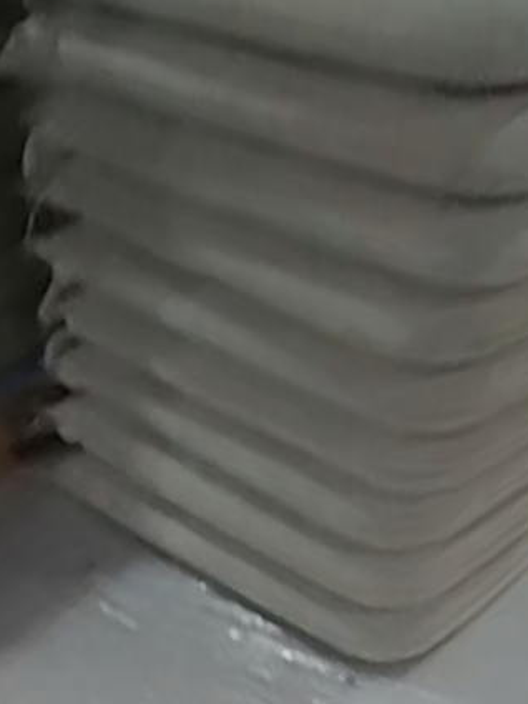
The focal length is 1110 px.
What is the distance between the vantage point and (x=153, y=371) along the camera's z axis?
980 millimetres

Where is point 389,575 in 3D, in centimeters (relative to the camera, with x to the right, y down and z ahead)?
(10.1, 18.0, 88.1)

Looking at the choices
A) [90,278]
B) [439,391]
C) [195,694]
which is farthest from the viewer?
[90,278]

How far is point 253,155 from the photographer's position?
0.793m

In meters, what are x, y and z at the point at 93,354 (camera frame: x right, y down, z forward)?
(-0.152, 0.005, 1.024)

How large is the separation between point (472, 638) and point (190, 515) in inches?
11.02

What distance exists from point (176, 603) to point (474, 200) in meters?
0.489

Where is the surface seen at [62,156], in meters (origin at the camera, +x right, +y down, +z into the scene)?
(-0.154, -0.147, 0.908)

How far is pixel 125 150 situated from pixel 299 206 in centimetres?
16.4

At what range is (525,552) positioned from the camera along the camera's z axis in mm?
976

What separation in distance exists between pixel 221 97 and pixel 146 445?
35.8cm

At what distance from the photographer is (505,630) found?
3.065 ft

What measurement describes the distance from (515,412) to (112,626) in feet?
1.308

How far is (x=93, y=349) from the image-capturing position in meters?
1.020

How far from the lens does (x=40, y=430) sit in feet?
3.655

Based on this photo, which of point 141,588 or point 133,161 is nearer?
point 133,161

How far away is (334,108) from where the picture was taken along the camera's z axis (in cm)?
71.9

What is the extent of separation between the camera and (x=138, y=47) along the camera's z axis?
32.42 inches

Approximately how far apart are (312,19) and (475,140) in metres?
0.124

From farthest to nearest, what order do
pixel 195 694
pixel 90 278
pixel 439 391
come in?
pixel 90 278 > pixel 195 694 > pixel 439 391

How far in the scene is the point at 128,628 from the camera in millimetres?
962

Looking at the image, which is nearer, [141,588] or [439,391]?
[439,391]

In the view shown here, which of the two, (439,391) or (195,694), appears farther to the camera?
(195,694)
